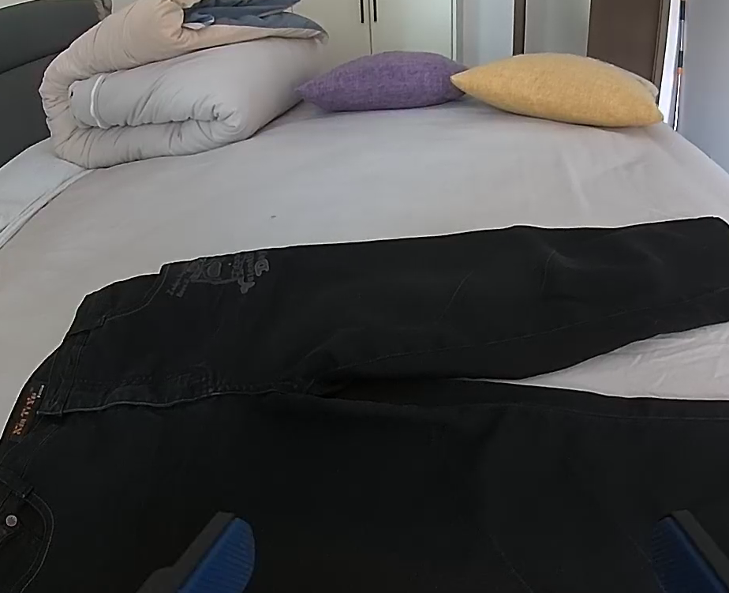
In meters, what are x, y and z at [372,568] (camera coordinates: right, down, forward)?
(0.000, 0.141, 0.227)

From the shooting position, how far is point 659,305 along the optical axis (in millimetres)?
361

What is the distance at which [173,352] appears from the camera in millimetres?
405

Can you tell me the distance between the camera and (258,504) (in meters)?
0.271

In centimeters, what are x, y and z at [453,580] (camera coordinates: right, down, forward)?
(4.1, 14.3, 21.3)

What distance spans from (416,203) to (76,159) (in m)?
1.072

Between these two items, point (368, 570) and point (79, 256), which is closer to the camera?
point (368, 570)

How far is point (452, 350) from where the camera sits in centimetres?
34.7

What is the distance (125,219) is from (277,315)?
47.9 centimetres

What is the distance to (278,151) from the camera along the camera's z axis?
88.9cm

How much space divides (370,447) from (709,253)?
0.404m

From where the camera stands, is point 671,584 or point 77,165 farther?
point 77,165

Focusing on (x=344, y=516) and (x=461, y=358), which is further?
(x=461, y=358)

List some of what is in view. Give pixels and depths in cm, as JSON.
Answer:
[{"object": "pale lilac sheet", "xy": [371, 183], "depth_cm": 67.3}]

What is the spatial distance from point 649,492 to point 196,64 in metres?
1.161

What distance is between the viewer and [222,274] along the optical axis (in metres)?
0.495

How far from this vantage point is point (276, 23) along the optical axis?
1.137 metres

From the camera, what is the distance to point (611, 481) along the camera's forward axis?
0.784 feet
